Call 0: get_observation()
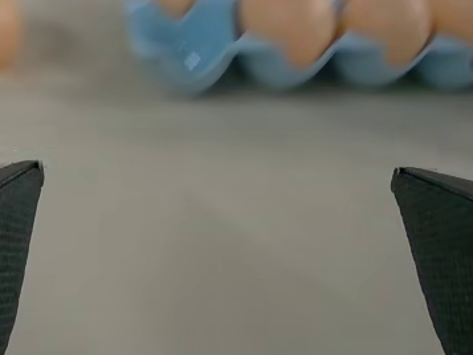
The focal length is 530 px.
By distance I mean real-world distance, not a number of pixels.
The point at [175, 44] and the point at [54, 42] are 2.9 inches apart.
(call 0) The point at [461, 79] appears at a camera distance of 10.2 inches.
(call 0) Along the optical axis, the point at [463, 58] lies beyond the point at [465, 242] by 6.6 inches.
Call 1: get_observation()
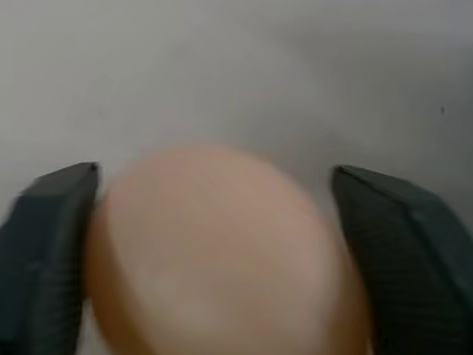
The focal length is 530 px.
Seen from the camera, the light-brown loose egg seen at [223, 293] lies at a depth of 2.8 inches.
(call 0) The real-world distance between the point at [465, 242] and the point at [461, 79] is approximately 7.8 inches.
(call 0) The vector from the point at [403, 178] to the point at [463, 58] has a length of 6.7 inches.
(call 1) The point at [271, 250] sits 3.0 inches from the camera.
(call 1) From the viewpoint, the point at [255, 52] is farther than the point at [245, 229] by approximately 2.7 inches.
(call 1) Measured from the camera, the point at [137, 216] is 3.1 inches away.
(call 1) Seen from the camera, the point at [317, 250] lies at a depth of 3.1 inches.
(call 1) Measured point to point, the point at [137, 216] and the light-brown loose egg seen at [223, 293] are 0.7 inches apart.
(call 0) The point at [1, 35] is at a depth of 8.1 inches.
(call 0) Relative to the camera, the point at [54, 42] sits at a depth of 10.1 inches.
